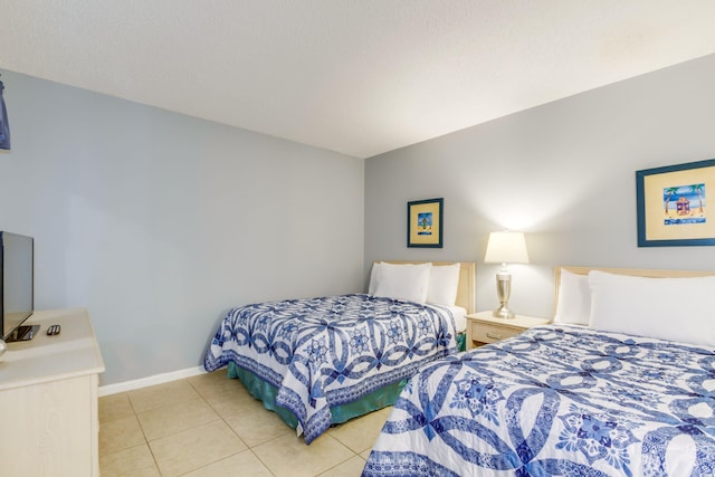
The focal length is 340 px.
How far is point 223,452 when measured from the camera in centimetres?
206

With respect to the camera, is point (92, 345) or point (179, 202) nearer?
point (92, 345)

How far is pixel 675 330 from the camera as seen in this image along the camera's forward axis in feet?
6.47

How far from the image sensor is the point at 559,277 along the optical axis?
284cm

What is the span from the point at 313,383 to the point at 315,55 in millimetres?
2104

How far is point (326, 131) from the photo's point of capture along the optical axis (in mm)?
3662

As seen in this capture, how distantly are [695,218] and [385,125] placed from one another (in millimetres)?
2504

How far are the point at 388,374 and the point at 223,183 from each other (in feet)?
7.83

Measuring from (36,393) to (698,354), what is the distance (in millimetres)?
2945

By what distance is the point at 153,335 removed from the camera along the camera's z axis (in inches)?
119

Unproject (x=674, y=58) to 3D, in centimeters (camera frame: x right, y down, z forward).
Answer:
(209, -119, 227)

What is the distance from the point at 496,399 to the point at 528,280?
206cm

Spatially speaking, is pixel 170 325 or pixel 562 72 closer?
pixel 562 72

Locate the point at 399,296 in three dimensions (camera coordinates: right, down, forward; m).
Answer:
(0.44, 0.61, 3.61)

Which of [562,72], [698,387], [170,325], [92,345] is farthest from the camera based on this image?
[170,325]

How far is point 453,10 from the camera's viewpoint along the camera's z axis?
1.82 m

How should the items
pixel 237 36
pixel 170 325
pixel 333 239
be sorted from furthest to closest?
pixel 333 239 > pixel 170 325 > pixel 237 36

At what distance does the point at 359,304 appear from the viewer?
339 centimetres

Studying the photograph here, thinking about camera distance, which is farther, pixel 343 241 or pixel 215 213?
pixel 343 241

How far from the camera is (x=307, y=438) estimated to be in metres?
2.04

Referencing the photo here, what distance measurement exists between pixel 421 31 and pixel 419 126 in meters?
1.54

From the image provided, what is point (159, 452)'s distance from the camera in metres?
2.06

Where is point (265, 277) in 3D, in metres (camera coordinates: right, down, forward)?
(-1.00, 0.42, 3.72)
